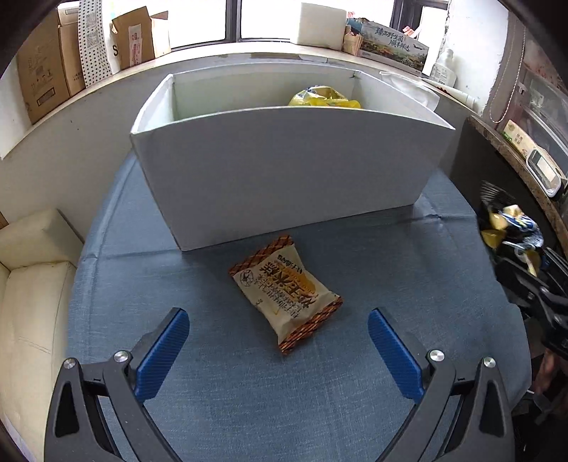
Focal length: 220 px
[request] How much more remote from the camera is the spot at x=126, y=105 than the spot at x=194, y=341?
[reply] 130 millimeters
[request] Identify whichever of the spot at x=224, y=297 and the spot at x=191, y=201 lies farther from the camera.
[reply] the spot at x=224, y=297
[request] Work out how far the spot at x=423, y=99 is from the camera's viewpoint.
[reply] 267 millimeters
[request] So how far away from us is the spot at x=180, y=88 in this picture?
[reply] 214 millimeters
